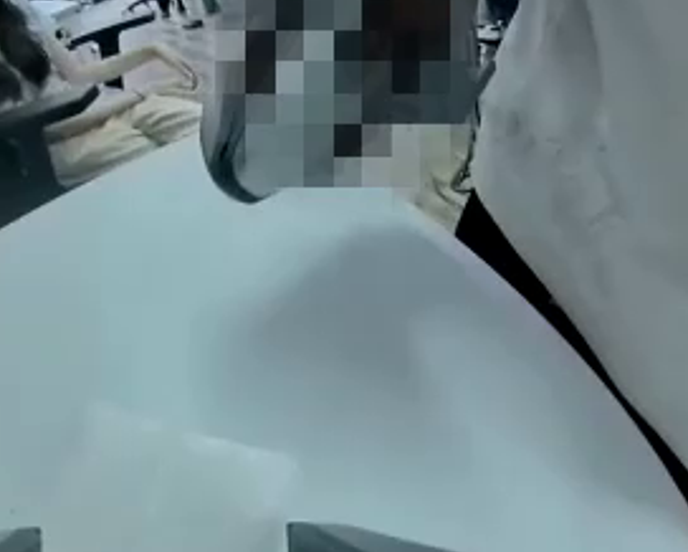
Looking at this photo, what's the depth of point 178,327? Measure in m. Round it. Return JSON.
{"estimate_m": 0.21}
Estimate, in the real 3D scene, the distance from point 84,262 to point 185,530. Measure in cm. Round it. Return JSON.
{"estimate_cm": 21}
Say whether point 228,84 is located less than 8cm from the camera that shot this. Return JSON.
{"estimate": false}
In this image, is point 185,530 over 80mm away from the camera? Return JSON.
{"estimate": true}
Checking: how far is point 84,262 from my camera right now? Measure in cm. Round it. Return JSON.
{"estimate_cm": 24}
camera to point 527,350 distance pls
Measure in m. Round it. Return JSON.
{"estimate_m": 0.24}
